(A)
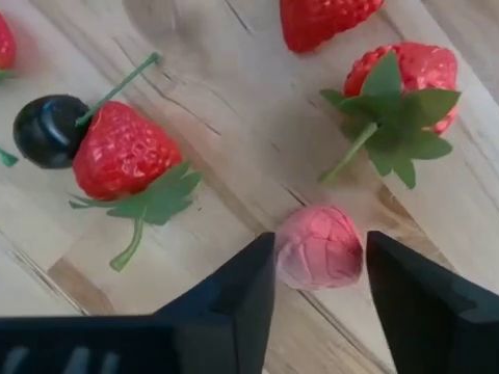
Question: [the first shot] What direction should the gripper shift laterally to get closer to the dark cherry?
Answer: left

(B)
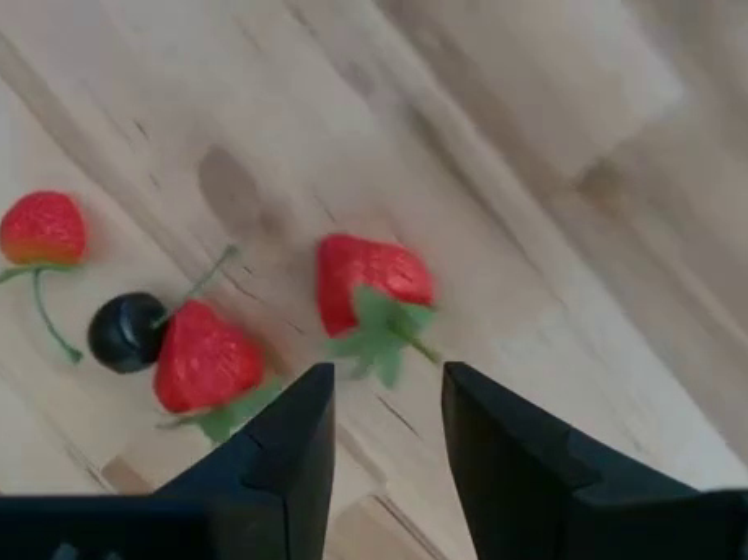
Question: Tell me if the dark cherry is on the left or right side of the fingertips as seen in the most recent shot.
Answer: left

